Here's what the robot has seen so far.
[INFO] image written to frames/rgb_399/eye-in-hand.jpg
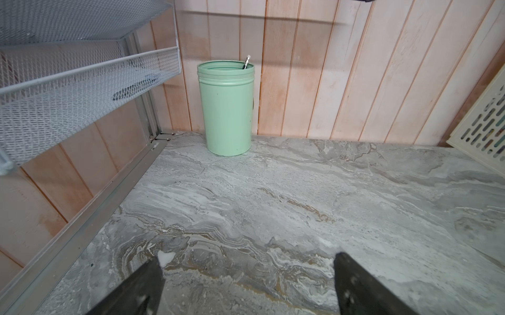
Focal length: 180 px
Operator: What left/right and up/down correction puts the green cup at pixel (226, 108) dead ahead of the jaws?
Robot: 4.0cm to the left / 2.1cm up
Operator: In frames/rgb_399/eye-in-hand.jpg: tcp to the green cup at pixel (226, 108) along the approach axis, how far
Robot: about 27.2cm
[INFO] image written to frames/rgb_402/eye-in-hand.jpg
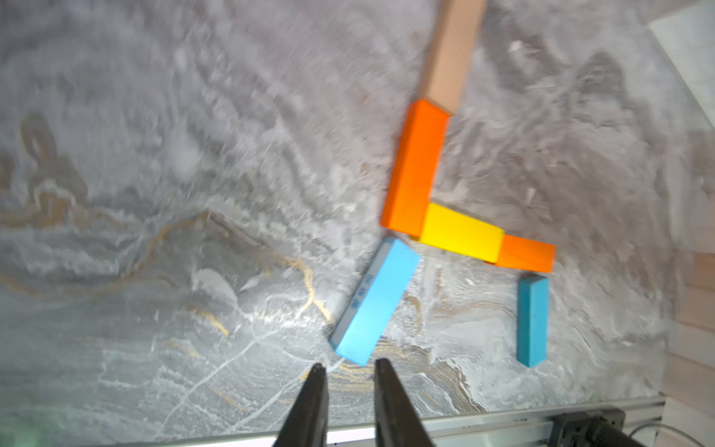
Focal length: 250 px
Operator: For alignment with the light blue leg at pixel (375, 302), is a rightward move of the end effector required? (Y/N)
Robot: Y
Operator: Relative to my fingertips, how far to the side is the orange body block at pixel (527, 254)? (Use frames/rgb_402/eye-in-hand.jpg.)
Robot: 17.1cm to the right
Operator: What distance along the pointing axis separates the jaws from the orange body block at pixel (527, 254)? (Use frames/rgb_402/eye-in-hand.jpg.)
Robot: about 14.3cm
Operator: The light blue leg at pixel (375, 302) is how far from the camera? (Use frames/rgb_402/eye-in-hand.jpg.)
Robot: about 17.7cm
